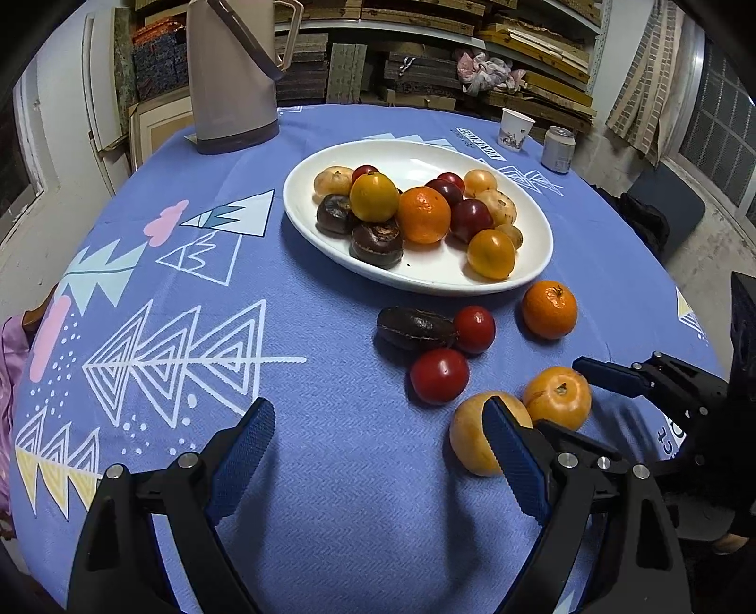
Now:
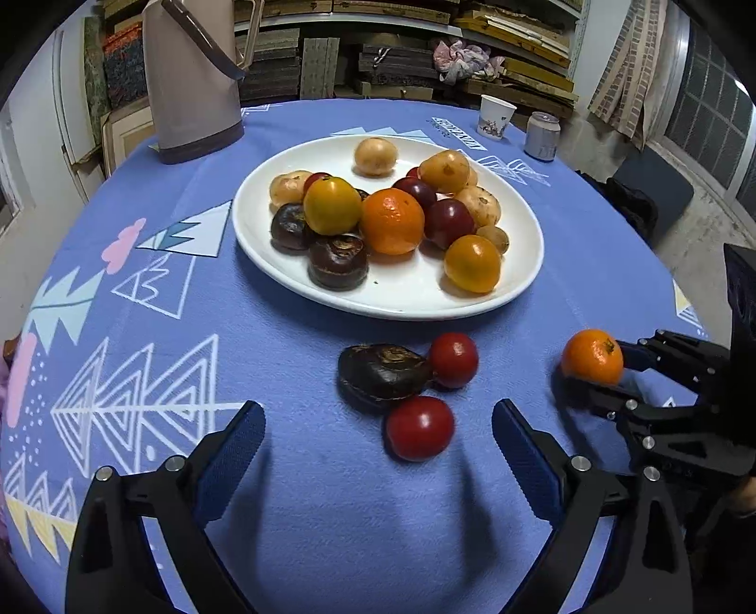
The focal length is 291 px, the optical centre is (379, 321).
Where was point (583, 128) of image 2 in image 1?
[600, 143]
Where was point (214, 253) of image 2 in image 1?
[260, 233]
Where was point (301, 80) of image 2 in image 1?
[328, 84]
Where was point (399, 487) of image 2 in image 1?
[419, 434]
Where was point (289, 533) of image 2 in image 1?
[323, 474]
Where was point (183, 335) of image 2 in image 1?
[231, 300]
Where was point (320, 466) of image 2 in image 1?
[356, 413]
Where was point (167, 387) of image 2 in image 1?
[213, 343]
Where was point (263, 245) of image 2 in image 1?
[310, 227]
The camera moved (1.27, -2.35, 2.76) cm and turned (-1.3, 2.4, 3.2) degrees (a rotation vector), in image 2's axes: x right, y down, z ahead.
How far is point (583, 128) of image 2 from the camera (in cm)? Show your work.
Match in image 1: (600, 143)
Lens distortion: too large to triangulate
Depth ~ 108.4 cm
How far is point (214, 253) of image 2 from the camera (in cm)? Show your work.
Match in image 1: (260, 233)
Lens distortion: too large to triangulate
Depth ~ 20.7 cm
